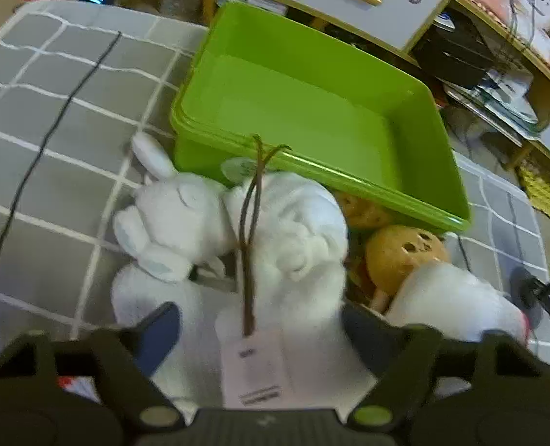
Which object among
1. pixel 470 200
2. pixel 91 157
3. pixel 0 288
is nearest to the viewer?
pixel 0 288

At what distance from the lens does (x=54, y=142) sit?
0.241 m

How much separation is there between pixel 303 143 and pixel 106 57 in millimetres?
217

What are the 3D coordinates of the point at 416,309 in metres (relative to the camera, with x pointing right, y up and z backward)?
(0.082, -0.050, -0.194)

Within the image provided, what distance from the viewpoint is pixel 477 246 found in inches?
15.18

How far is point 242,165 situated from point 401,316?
14.1 cm

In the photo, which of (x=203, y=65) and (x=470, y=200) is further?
(x=470, y=200)

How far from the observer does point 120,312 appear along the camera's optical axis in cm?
18.9

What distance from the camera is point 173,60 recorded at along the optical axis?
33.2 centimetres

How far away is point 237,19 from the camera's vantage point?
339 mm

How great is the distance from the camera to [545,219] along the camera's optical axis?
3.820 feet

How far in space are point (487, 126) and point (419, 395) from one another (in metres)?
1.202

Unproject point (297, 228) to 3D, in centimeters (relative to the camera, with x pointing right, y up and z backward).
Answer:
(1.2, -0.3, -19.3)

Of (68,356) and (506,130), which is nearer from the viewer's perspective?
(68,356)

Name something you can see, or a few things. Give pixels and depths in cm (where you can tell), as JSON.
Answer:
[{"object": "grey checked bedspread", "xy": [14, 162], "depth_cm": 21.9}, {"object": "paper tag", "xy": [256, 371]}, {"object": "green plastic bin", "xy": [306, 95], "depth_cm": 38.9}]

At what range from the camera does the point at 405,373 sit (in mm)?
74

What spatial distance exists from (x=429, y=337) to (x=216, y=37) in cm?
31.1

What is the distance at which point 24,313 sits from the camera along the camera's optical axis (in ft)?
0.605
